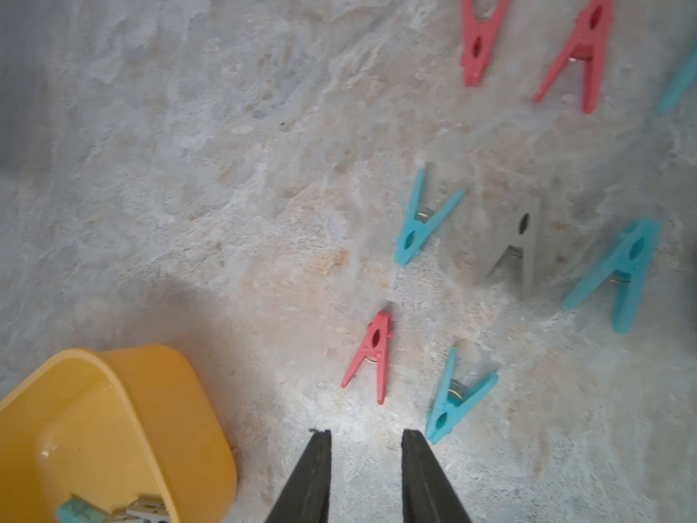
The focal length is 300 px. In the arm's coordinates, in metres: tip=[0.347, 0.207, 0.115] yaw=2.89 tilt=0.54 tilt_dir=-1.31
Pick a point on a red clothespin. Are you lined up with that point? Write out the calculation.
Red clothespin: at (586, 45)
Where the gripper would land: (413, 353)
Error right in the picture ≈ 0.091 m
Error up in the picture ≈ 0.161 m
Picture right, in the arm's axes = (cos(yaw), sin(yaw)) = (cos(2.89), sin(2.89)) = (-0.969, 0.249)
Picture up, in the arm's axes = (-sin(yaw), cos(yaw)) = (-0.249, -0.969)
Move = error right * picture right + error up * picture up = 0.091 * (-0.969, 0.249) + 0.161 * (-0.249, -0.969) = (-0.128, -0.133) m
New position = tip + move = (0.347, 0.207) + (-0.128, -0.133) = (0.219, 0.074) m
Distance to move = sqrt((-0.128)^2 + (-0.133)^2) = 0.185 m
Lined up (within 0.02 m)? 0.185 >= 0.02, so no
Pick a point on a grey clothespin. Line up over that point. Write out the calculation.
Grey clothespin: at (515, 238)
Where the gripper would land: (413, 353)
Error right in the picture ≈ 0.060 m
Error up in the picture ≈ 0.069 m
Picture right, in the arm's axes = (cos(yaw), sin(yaw)) = (cos(2.89), sin(2.89)) = (-0.969, 0.249)
Picture up, in the arm's axes = (-sin(yaw), cos(yaw)) = (-0.249, -0.969)
Move = error right * picture right + error up * picture up = 0.060 * (-0.969, 0.249) + 0.069 * (-0.249, -0.969) = (-0.075, -0.052) m
New position = tip + move = (0.347, 0.207) + (-0.075, -0.052) = (0.272, 0.155) m
Distance to move = sqrt((-0.075)^2 + (-0.052)^2) = 0.091 m
Lined up before moving (within 0.02 m)? 0.091 >= 0.02, so no
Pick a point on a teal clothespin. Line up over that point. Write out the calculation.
Teal clothespin: at (627, 260)
Where the gripper would land: (413, 353)
Error right in the picture ≈ 0.110 m
Error up in the picture ≈ 0.056 m
Picture right, in the arm's axes = (cos(yaw), sin(yaw)) = (cos(2.89), sin(2.89)) = (-0.969, 0.249)
Picture up, in the arm's axes = (-sin(yaw), cos(yaw)) = (-0.249, -0.969)
Move = error right * picture right + error up * picture up = 0.110 * (-0.969, 0.249) + 0.056 * (-0.249, -0.969) = (-0.121, -0.027) m
New position = tip + move = (0.347, 0.207) + (-0.121, -0.027) = (0.226, 0.180) m
Distance to move = sqrt((-0.121)^2 + (-0.027)^2) = 0.124 m
Lined up before moving (within 0.02 m)? 0.124 >= 0.02, so no
